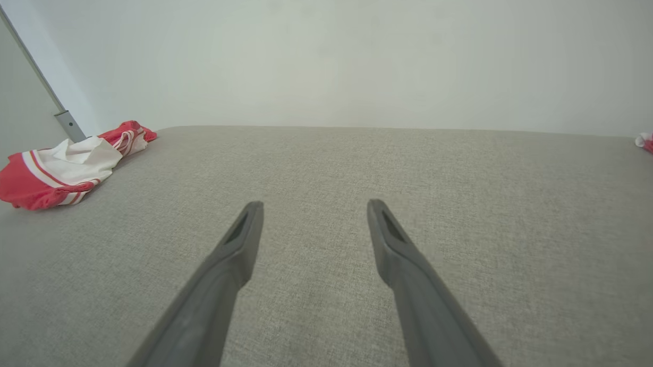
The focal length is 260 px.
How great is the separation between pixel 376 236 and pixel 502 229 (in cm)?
14.7

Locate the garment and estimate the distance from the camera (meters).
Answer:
(64, 165), 0.356 meters

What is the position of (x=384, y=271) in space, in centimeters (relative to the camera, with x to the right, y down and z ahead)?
(1.9, 2.9, 8.6)

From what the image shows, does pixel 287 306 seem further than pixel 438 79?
No

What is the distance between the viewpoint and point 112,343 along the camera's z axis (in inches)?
6.53

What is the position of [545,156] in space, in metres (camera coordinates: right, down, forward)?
(0.226, -0.028, 0.265)

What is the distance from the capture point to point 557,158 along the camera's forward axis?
10.27 inches

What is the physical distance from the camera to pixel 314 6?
476mm

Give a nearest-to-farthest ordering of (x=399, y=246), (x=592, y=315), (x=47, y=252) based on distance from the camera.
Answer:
(x=399, y=246)
(x=592, y=315)
(x=47, y=252)

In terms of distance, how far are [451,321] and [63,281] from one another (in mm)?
308

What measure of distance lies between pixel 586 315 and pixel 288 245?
0.605 feet

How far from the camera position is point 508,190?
0.22m

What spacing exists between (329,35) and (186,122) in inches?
20.31

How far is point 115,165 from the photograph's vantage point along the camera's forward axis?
38.5cm

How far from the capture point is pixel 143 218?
264 mm

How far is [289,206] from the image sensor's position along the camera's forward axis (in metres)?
0.24

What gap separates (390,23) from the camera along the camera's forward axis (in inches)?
17.72
